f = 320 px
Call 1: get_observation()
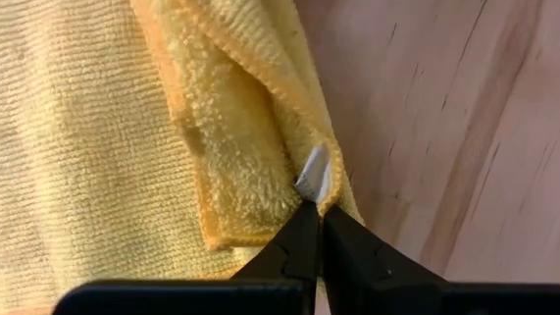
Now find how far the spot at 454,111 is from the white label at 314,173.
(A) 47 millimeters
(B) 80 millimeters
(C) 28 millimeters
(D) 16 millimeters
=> (A)
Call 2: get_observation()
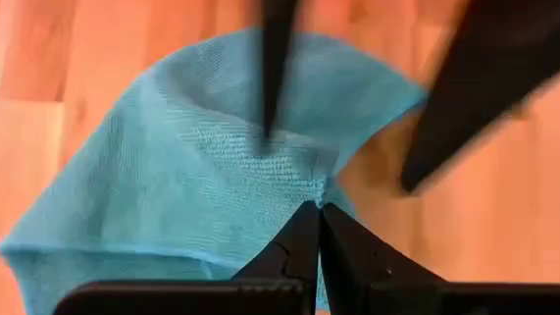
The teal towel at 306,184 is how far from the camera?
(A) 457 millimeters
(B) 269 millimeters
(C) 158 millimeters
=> (C)
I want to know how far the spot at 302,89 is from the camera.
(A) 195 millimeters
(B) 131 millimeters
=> (A)
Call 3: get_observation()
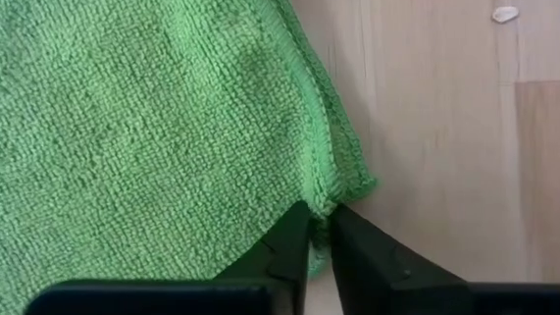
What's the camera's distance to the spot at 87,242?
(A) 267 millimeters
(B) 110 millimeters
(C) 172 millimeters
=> (B)
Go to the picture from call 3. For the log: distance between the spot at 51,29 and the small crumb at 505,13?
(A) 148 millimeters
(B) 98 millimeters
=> (A)
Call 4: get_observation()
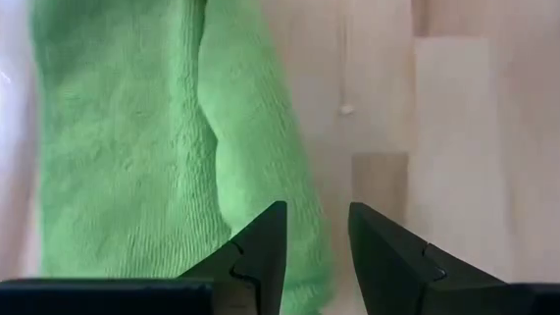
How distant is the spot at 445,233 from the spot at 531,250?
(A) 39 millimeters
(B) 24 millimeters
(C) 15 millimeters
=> (A)
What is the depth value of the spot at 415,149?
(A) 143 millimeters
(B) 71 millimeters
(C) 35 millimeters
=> (A)
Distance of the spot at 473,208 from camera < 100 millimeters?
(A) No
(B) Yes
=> (A)
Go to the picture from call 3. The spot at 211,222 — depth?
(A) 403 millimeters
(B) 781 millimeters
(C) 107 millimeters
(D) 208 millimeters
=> (C)
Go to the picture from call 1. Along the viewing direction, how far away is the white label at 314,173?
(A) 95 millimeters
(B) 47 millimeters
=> (A)
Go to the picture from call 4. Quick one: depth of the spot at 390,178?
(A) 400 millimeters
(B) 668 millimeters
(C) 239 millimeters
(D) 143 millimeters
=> (D)
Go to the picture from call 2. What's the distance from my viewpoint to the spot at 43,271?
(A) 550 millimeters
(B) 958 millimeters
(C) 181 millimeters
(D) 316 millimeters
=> (C)
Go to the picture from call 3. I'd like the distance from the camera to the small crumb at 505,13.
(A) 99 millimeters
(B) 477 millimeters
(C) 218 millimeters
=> (A)
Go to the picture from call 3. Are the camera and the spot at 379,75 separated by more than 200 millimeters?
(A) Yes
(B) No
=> (B)
